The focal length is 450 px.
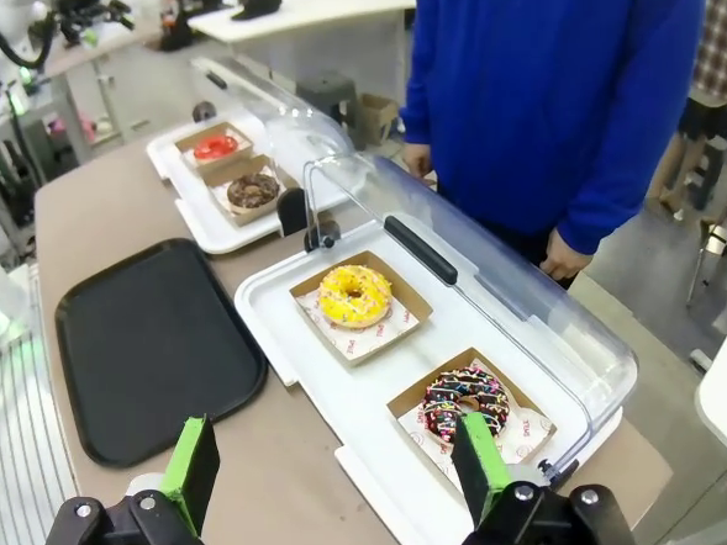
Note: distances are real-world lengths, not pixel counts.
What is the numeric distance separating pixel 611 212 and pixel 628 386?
1.243ft

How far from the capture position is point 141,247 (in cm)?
69.9

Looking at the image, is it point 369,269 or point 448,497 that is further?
point 369,269

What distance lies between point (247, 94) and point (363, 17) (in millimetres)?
1406

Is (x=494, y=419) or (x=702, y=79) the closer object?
(x=494, y=419)

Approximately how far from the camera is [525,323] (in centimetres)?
33.9

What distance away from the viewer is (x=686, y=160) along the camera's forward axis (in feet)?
6.401

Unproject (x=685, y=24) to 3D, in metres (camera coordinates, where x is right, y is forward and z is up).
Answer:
(0.392, 0.381, 0.307)

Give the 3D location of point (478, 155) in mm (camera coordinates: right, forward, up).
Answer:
(192, 718, 196)

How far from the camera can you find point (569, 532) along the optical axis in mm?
81

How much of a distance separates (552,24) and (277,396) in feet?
1.895

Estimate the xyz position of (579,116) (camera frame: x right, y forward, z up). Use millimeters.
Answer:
(302, 551, 220)

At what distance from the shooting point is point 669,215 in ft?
6.864

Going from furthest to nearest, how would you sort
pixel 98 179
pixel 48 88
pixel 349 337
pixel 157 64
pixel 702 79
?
1. pixel 157 64
2. pixel 48 88
3. pixel 702 79
4. pixel 98 179
5. pixel 349 337

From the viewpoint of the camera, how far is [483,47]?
581mm

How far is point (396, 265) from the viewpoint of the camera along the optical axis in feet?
2.097

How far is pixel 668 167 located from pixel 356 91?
1899 millimetres

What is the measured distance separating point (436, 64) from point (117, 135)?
8.830 ft

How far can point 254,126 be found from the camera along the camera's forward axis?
96.1 centimetres

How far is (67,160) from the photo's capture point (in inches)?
92.67

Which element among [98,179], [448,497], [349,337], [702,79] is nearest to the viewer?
[448,497]

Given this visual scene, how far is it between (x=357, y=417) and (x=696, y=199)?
2.694m

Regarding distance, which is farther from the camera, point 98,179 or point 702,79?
point 702,79
